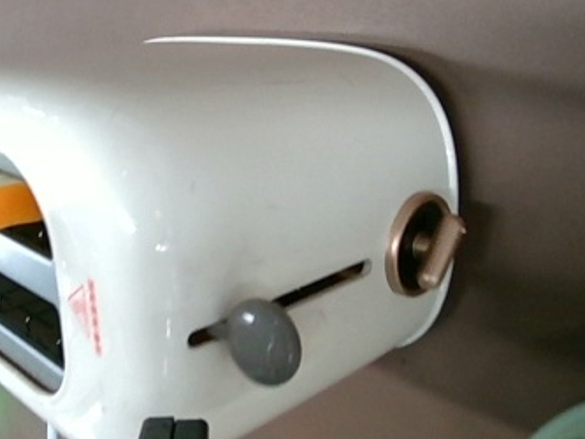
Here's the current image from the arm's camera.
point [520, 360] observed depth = 28.7 cm.
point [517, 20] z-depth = 25.5 cm.
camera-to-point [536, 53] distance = 25.3 cm.
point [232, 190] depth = 19.1 cm.
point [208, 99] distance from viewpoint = 21.0 cm.
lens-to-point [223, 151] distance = 19.5 cm.
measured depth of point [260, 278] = 19.6 cm.
